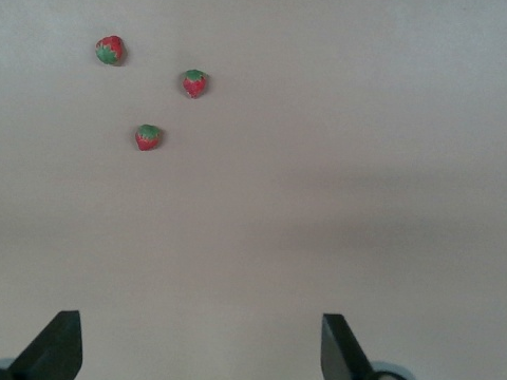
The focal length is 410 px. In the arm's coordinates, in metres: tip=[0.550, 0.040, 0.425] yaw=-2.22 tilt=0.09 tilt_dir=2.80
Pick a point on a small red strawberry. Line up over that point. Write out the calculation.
Small red strawberry: at (109, 48)
Spot straight below the gripper: (214, 155)
Gap right in the image ≈ -0.131 m
Gap up in the image ≈ 0.146 m
Image right, in the arm's axes = (cos(yaw), sin(yaw)) = (cos(-2.22), sin(-2.22)) = (-0.605, -0.797)
Image up, in the arm's axes = (-sin(yaw), cos(yaw)) = (0.797, -0.605)
Move = gap right * image right + gap up * image up = -0.131 * (-0.605, -0.797) + 0.146 * (0.797, -0.605) = (0.196, 0.016) m
Goal = tip + move = (0.550, 0.040) + (0.196, 0.016) = (0.746, 0.056) m
Distance to move = sqrt(0.196^2 + 0.016^2) = 0.197 m
Lined up already (within 0.02 m)? 0.197 >= 0.02, so no
